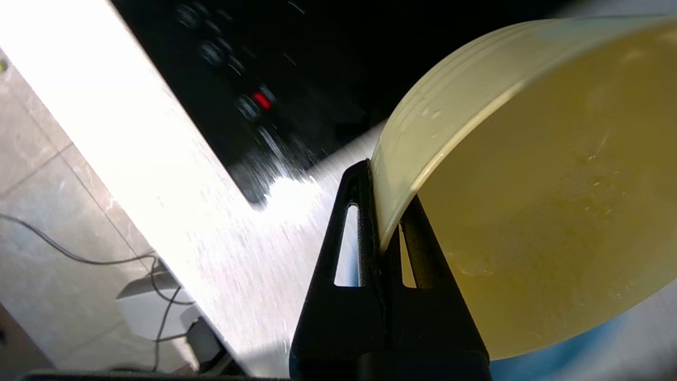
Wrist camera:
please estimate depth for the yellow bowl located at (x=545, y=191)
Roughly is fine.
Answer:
6 inches
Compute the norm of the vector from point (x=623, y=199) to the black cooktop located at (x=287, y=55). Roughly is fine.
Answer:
8 inches
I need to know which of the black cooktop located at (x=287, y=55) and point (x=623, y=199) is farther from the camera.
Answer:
the black cooktop located at (x=287, y=55)
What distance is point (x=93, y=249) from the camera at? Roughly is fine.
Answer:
58 inches
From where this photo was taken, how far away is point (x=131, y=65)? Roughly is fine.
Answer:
11 inches
